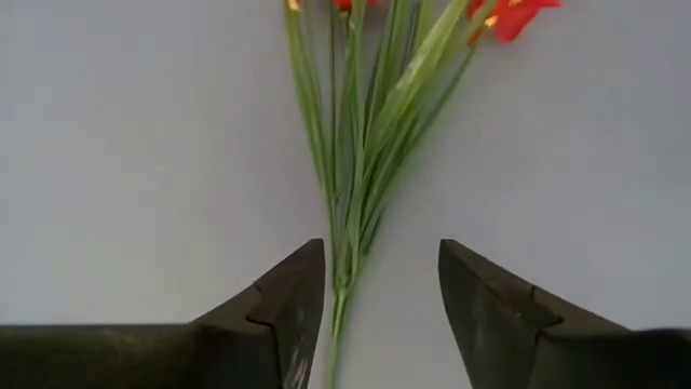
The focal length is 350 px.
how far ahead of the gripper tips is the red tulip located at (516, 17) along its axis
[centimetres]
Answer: 4.6cm from the fingertips.
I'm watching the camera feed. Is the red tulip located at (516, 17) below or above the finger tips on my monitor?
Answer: In the image, the red tulip located at (516, 17) is above the finger tips.
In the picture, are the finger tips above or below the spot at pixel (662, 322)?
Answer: In the picture, the finger tips are above the spot at pixel (662, 322).
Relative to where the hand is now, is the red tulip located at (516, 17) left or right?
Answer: Easy: right.
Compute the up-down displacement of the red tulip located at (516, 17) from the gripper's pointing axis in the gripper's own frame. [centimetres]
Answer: Nudge it 7.2cm up.
